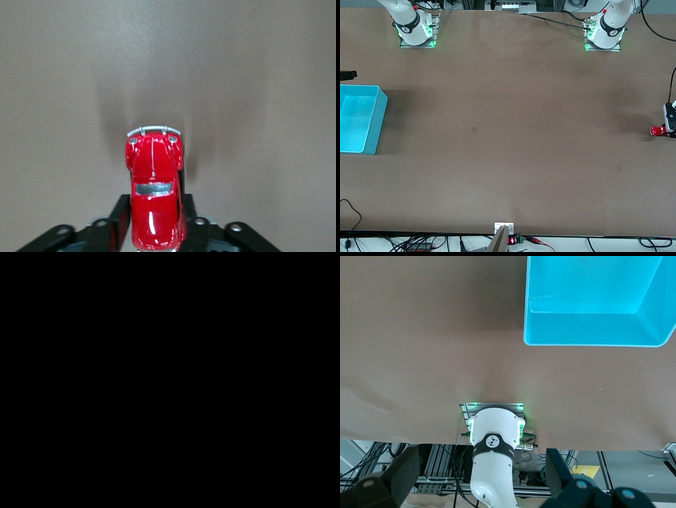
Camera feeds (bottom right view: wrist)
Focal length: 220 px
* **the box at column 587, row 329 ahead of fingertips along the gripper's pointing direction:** 25.1cm
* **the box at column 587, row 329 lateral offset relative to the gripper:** Right by 17.8cm
